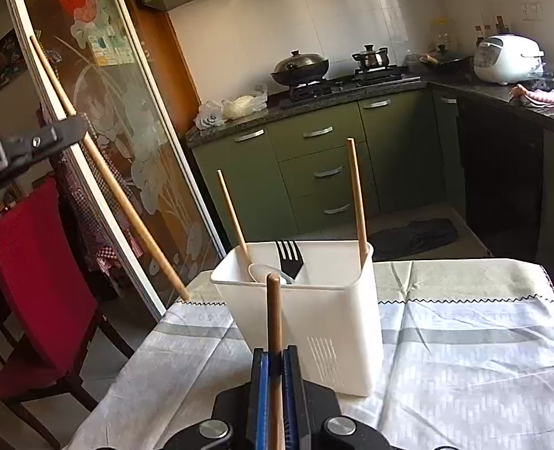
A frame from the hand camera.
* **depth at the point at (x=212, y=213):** 1.88 m
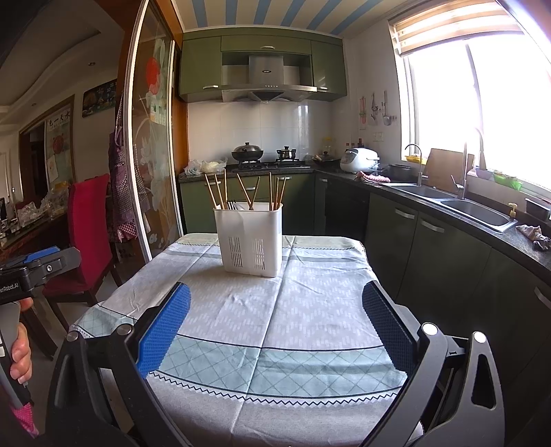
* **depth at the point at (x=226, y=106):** 2.06 m
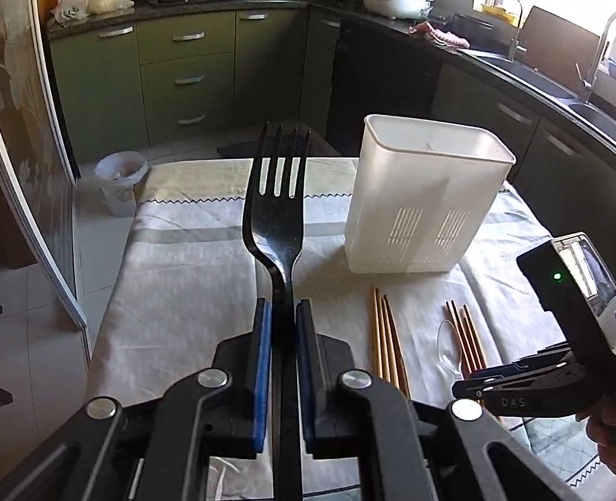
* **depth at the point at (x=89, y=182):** 1.49 m
